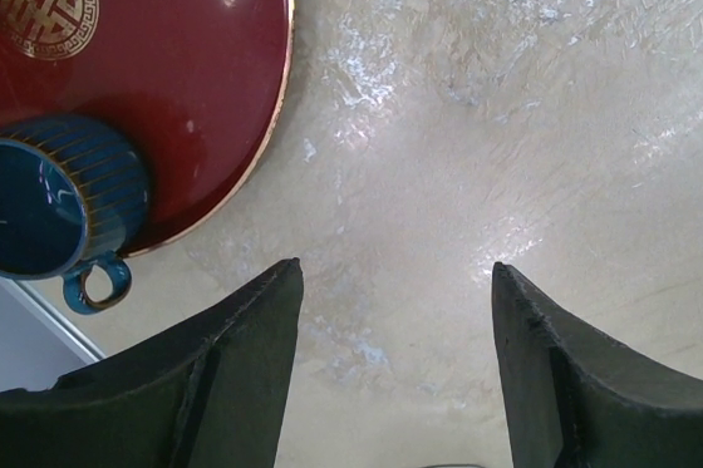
Compared with the jaws, the blue mug at pixel (40, 198) is off to the left.
The sideways correction needed to align the end effector with the red tray at pixel (186, 29) is 11.9 cm left.
The forward offset of the red tray at pixel (186, 29) from the gripper's fingertips along the gripper's pointing direction is 17.3 cm.
Only counting the approach direction, the blue mug at pixel (40, 198) is forward of the fingertip plane by 11.9 cm.
